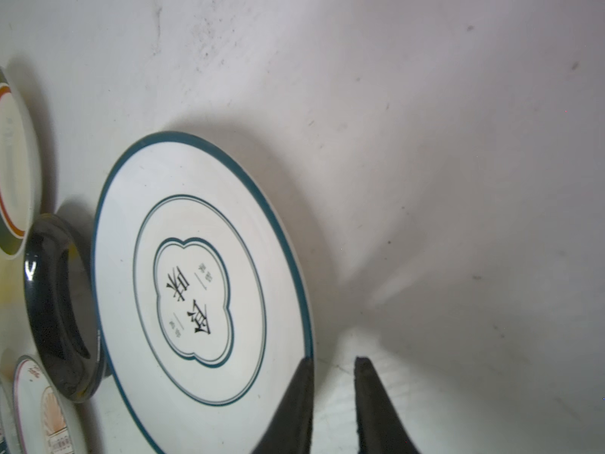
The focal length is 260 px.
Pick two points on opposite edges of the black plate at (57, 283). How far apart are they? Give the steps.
True size ≈ 14.7 cm
Opposite edges: (48, 214), (76, 402)
Size in the image = sqrt((76 - 48)^2 + (402 - 214)^2) = 190 px
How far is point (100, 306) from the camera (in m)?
0.184
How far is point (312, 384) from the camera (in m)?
0.079
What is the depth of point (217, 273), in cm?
13.3
